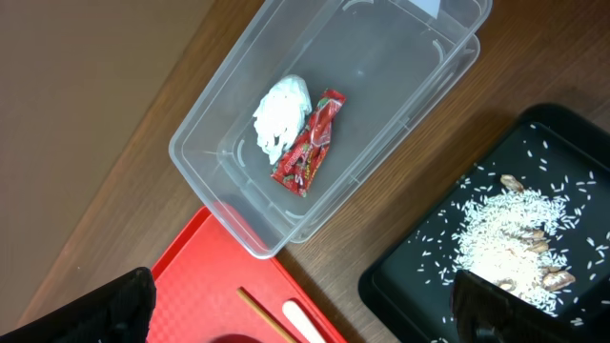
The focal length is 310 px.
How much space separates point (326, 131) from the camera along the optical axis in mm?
379

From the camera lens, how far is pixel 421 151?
35.4 centimetres

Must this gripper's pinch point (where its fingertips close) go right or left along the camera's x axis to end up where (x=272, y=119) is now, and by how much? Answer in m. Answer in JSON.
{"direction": "left", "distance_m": 0.038}

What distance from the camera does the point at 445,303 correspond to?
0.338 meters

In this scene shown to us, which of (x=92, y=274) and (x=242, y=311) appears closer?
(x=242, y=311)

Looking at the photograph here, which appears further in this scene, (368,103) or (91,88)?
(91,88)

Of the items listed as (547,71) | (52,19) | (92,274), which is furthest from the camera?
(92,274)

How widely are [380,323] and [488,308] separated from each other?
1.079ft

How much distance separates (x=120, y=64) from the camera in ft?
1.441

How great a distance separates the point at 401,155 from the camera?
1.188 feet

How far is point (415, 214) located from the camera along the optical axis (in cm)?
35.5

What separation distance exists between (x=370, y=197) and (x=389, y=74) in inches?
5.84

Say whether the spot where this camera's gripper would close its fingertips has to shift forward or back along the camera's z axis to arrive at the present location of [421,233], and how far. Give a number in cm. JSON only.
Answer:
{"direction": "forward", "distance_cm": 25.4}

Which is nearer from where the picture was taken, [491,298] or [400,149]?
[491,298]

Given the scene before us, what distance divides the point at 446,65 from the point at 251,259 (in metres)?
0.337

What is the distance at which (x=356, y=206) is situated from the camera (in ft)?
1.250

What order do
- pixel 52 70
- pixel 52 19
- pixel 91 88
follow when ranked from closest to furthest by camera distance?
pixel 52 19
pixel 52 70
pixel 91 88

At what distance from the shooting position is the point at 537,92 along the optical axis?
1.023 ft

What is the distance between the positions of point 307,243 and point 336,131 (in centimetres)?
14.9

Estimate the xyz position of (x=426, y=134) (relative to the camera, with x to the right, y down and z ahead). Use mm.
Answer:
(142, -41, 352)

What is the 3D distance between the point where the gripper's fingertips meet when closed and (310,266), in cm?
32.0

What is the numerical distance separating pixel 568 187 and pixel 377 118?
0.655ft

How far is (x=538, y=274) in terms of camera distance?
303mm

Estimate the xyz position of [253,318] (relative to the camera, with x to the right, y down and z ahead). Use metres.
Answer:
(-0.068, 0.205, 0.426)

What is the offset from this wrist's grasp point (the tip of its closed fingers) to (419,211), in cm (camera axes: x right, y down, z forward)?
(13.5, 1.1, 25.9)

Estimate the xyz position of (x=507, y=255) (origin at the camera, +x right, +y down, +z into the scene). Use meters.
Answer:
(0.211, 0.088, 0.315)

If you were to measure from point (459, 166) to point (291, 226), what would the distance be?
214mm
